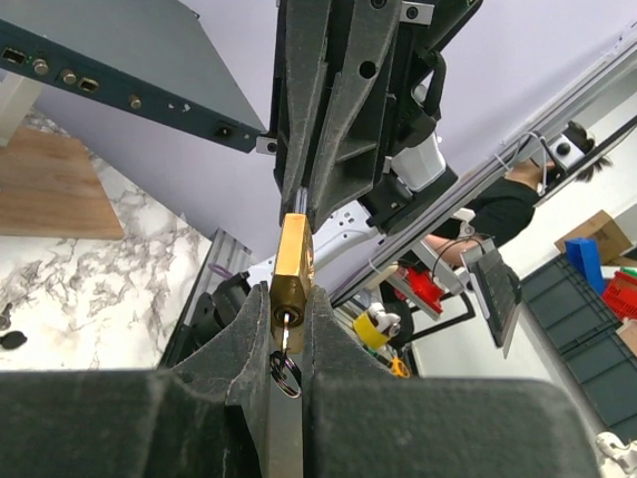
Q: Is the point at (400, 179) more distant from the camera than 110 cm? (yes/no)
A: no
Q: which one closer to camera, the point at (337, 101) or the point at (303, 241)?
A: the point at (303, 241)
Q: what is distance of the point at (461, 49) to the camera
A: about 74.7 cm
Q: Tell me the distance from the viewpoint to the point at (447, 175).
A: about 57.2 cm
Q: Looking at this photo, what's the depth of the point at (33, 309)?
A: about 52.6 cm
Q: How far away from the viewer does the point at (95, 222) sit?
A: about 68.2 cm
Q: Q: distance between the point at (461, 49) and the point at (447, 175)?
A: about 30.8 cm
